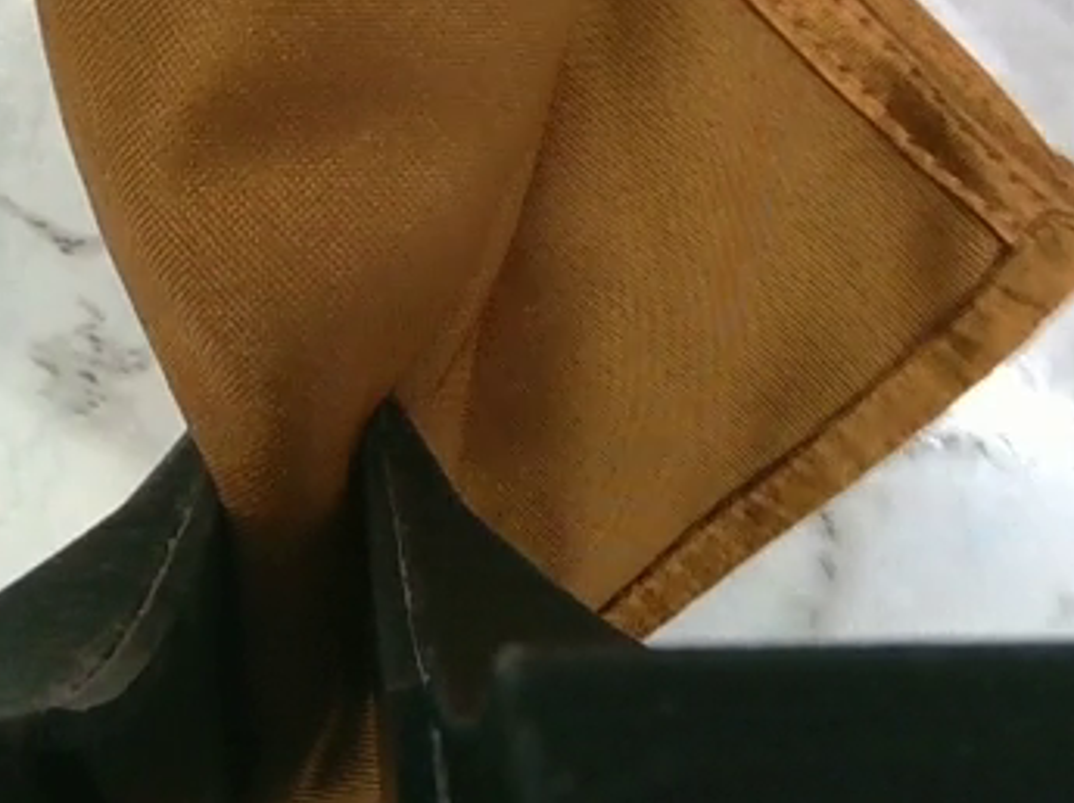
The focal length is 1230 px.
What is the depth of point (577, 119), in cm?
13.3
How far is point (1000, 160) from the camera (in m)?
0.126
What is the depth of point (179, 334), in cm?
11.5
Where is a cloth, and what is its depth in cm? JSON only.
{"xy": [496, 110], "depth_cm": 11.0}
